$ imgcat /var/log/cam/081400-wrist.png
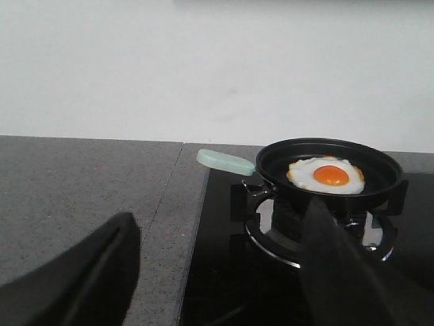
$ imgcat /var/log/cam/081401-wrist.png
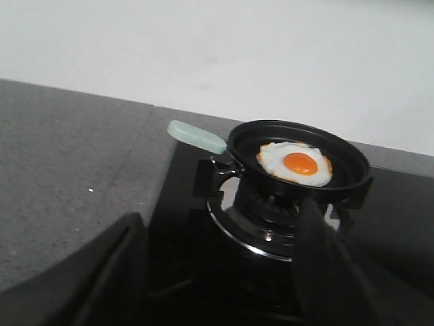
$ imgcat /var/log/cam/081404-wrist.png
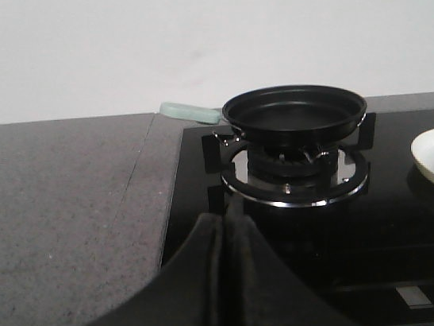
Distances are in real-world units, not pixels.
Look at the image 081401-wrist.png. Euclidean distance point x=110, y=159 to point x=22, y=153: 4 in
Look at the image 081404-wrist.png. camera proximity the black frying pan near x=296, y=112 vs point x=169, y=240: point x=169, y=240
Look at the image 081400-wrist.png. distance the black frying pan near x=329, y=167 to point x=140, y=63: 15 in
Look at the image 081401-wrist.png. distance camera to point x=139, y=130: 25 in
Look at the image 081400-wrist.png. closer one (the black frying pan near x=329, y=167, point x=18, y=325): point x=18, y=325
